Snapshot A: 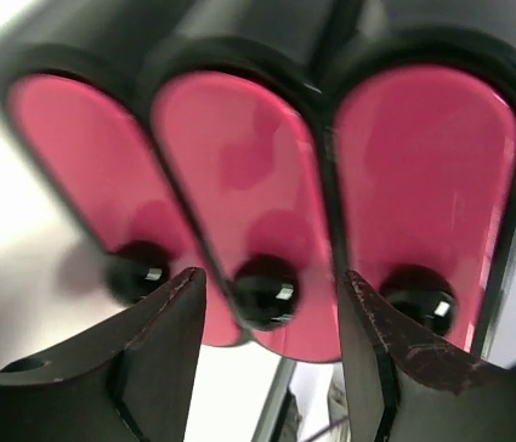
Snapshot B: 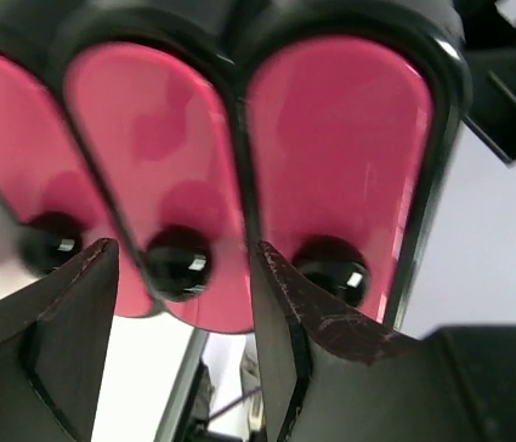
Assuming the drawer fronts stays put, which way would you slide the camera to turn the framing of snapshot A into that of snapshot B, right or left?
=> right
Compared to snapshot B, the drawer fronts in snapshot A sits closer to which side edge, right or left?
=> right
